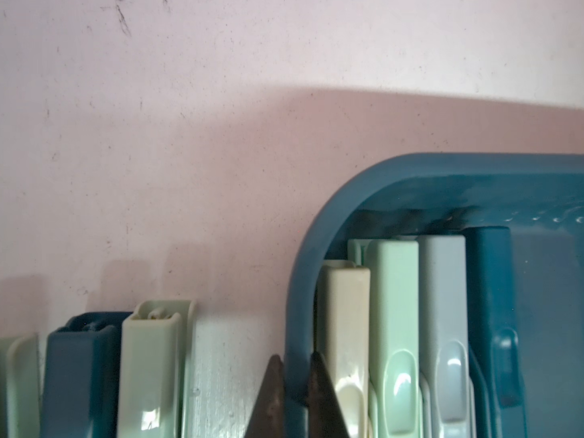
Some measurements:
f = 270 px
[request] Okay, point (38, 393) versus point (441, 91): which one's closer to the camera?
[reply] point (38, 393)
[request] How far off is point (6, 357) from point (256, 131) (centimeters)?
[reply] approximately 14.6 cm
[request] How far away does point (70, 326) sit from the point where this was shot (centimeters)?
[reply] approximately 11.4 cm
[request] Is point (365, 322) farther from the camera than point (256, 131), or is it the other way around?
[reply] point (256, 131)
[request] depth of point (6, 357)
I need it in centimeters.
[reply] approximately 10.8 cm
